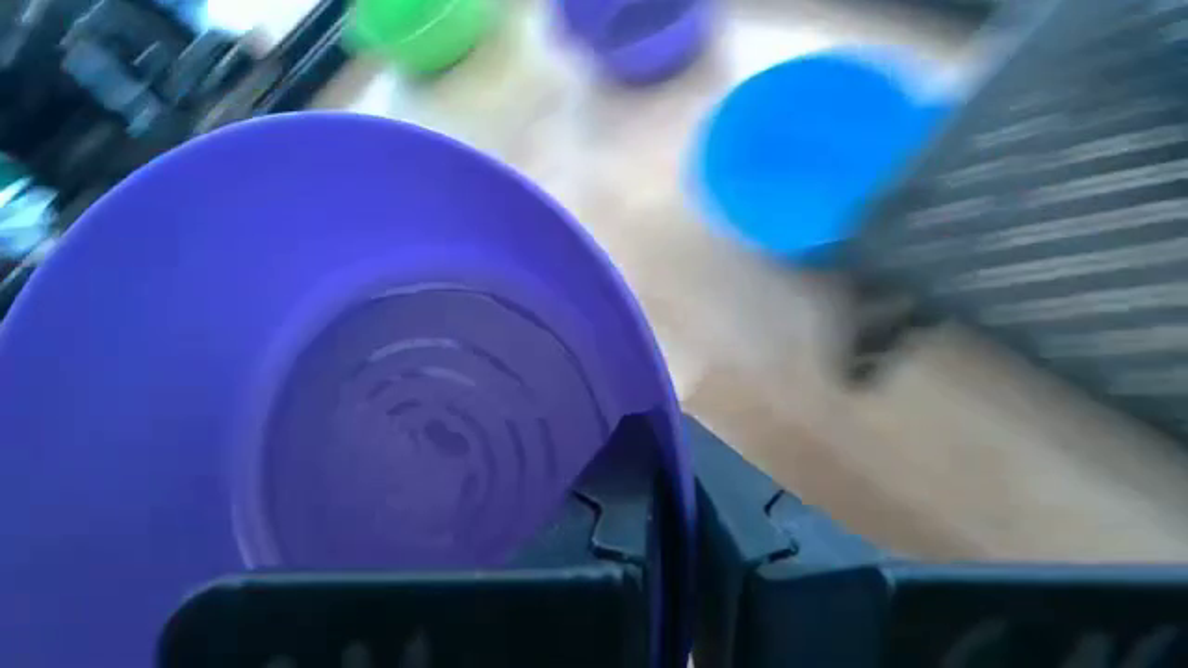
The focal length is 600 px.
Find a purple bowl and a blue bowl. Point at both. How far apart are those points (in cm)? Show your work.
Purple bowl: at (331, 360), depth ≈ 14.3 cm
Blue bowl: at (819, 128), depth ≈ 34.0 cm
Gap in the image plane ≈ 22.4 cm
Depth gap = 34.0 − 14.3 = 19.7 cm
Total distance = √(gap in the image plane² + depth gap²) = √(22.4² + 19.7²) = 29.8 cm
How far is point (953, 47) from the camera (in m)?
0.348
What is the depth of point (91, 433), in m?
0.126
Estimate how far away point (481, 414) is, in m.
0.137
